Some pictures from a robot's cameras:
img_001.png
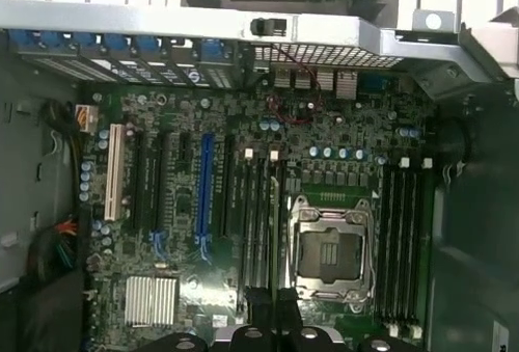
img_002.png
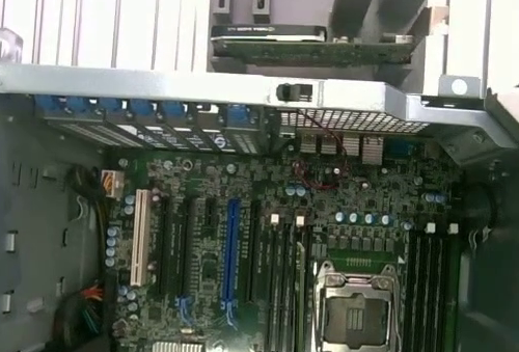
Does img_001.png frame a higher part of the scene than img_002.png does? no
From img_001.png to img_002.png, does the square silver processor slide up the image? no
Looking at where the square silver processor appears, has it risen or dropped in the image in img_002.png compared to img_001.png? dropped
